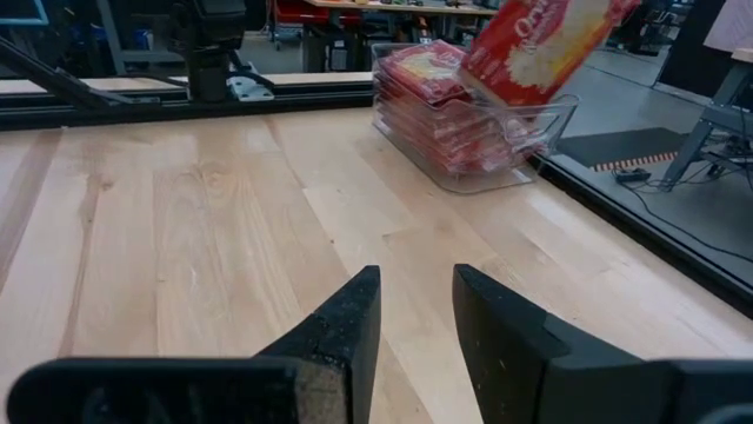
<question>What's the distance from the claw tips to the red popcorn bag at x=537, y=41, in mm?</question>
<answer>Around 312mm</answer>
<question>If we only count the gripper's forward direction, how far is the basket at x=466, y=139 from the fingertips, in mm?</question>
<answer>Around 319mm</answer>
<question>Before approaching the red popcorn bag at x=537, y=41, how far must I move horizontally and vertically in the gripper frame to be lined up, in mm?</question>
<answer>128mm right, 81mm up</answer>
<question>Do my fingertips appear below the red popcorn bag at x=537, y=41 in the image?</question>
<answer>Yes</answer>
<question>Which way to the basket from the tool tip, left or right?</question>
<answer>Right</answer>
